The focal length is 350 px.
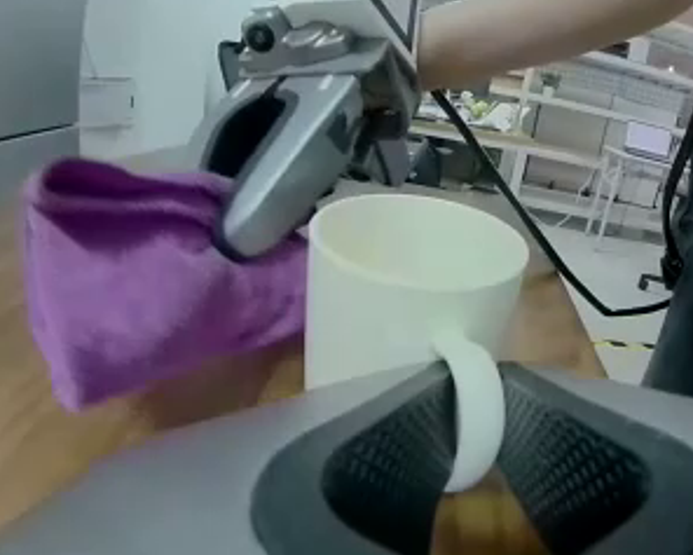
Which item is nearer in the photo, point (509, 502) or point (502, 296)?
point (502, 296)

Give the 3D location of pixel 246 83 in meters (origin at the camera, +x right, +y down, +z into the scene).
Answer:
(-0.070, -0.118, 0.210)

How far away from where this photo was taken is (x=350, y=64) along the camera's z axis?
16.9 centimetres

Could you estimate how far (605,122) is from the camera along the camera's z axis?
2.509 m

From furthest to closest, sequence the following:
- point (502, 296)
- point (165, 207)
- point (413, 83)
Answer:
point (413, 83) > point (165, 207) > point (502, 296)

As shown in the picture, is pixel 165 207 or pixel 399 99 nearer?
pixel 165 207

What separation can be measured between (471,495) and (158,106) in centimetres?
207.7

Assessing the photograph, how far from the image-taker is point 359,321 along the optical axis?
12.5 cm

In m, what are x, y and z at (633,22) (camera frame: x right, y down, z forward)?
(0.215, -0.197, 0.166)

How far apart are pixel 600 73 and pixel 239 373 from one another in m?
3.668

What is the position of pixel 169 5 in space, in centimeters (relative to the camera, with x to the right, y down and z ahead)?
(-98.2, -124.0, 146.2)

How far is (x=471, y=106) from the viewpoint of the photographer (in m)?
2.078

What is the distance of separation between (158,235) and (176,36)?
2066 mm

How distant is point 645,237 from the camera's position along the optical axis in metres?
2.643

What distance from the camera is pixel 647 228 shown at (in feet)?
8.380

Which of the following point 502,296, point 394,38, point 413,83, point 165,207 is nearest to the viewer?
point 502,296

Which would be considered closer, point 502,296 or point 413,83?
point 502,296

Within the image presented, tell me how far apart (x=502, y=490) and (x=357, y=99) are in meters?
0.205

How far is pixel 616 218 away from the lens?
2663 millimetres

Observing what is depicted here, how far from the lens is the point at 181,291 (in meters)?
0.135

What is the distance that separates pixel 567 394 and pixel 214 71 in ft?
8.004

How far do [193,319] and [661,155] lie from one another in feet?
10.678

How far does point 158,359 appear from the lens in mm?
129
